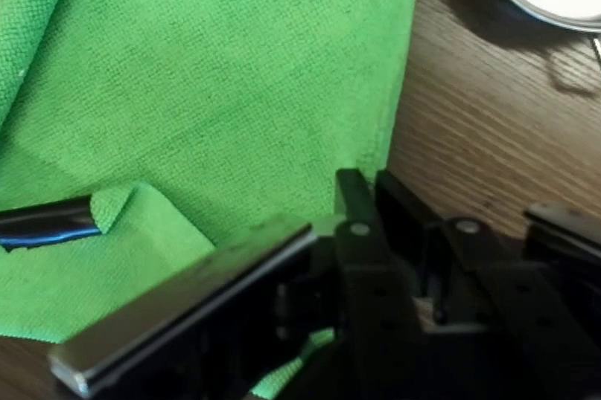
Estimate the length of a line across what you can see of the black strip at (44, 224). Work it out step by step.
Physical size ≈ 1.7 cm
Edges: (41, 205), (48, 244)
Size in pixels = √((48 - 41)² + (244 - 205)²) = 40 px
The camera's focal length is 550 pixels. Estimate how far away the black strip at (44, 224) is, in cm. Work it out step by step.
Distance = focal length × physical size / size in pixels = 550 × 1.7 / 40 = 23.4 cm
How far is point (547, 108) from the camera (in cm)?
22.9
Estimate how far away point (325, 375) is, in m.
0.086
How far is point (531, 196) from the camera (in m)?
0.232
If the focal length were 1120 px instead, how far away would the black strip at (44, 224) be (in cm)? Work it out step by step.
Distance = focal length × physical size / size in pixels = 1120 × 1.7 / 40 = 47.6 cm
